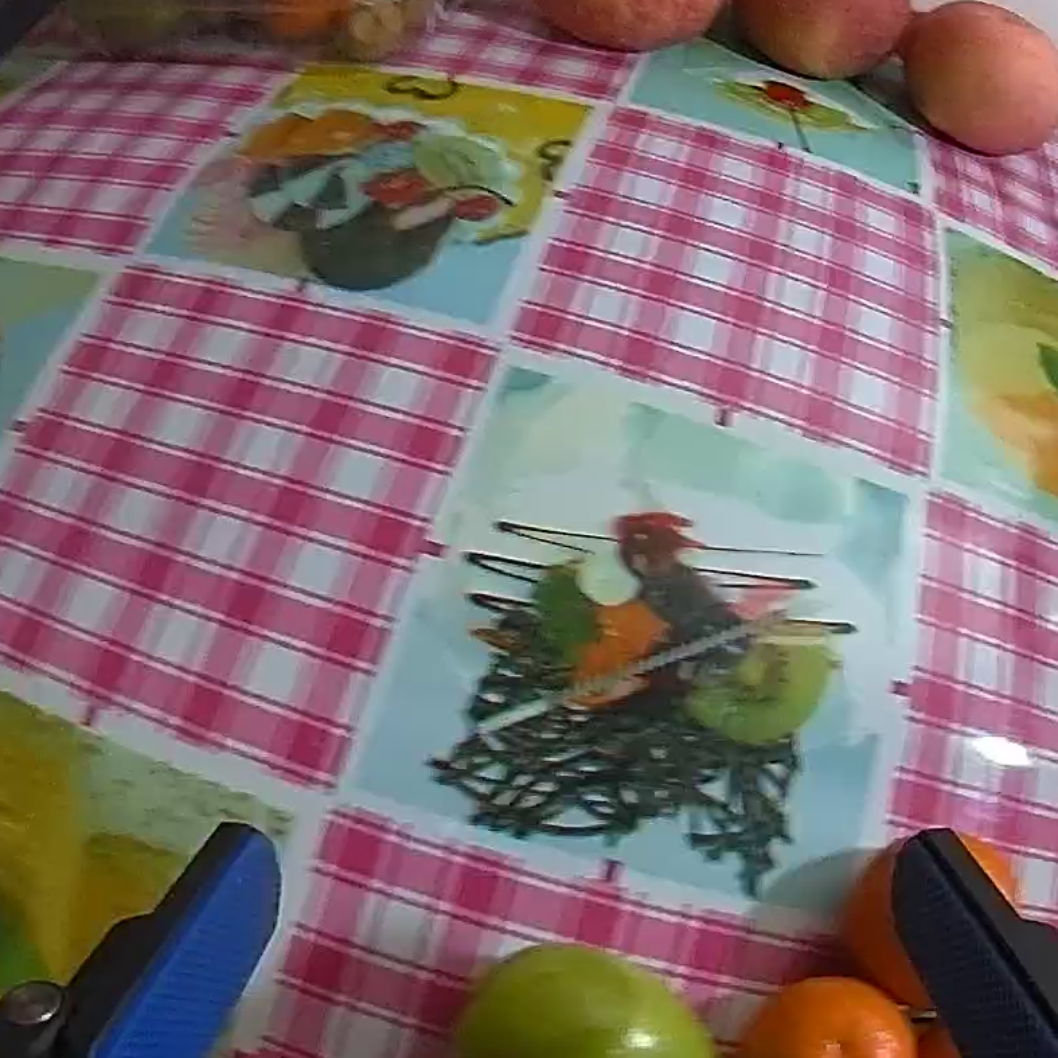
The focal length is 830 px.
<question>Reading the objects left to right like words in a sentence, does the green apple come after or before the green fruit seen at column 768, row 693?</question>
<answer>before</answer>
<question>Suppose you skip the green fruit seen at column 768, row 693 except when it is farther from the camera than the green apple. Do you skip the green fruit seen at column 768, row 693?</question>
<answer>no</answer>
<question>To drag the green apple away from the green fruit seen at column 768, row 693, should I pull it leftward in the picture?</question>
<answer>yes</answer>
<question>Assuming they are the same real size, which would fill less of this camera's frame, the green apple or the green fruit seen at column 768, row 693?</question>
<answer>the green fruit</answer>
